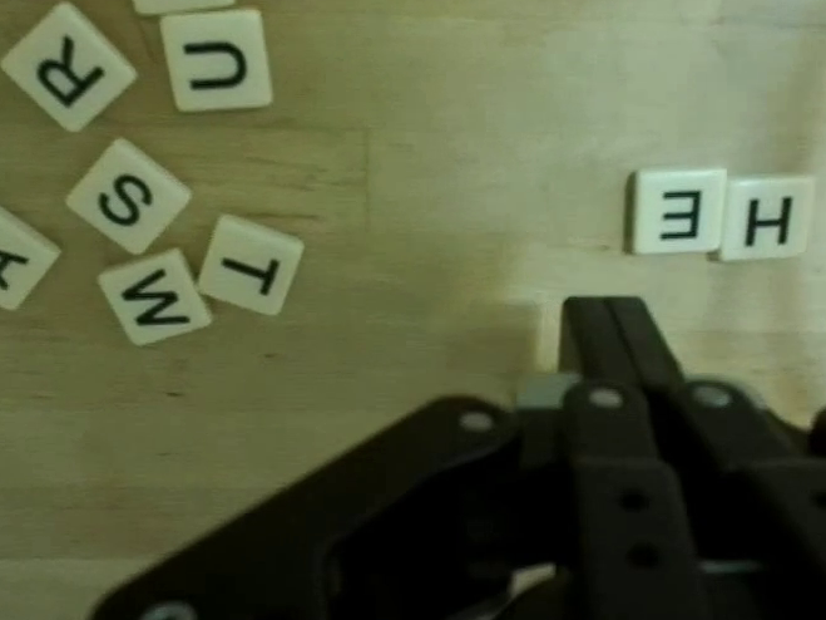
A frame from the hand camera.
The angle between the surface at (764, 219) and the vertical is 84°.
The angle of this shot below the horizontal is 60°.
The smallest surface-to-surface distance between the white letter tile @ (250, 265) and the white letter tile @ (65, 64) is 3.2 cm.
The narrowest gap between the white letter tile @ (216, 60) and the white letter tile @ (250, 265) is 2.4 cm.
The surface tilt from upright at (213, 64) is 89°.
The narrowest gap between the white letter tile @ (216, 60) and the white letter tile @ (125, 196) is 1.4 cm.
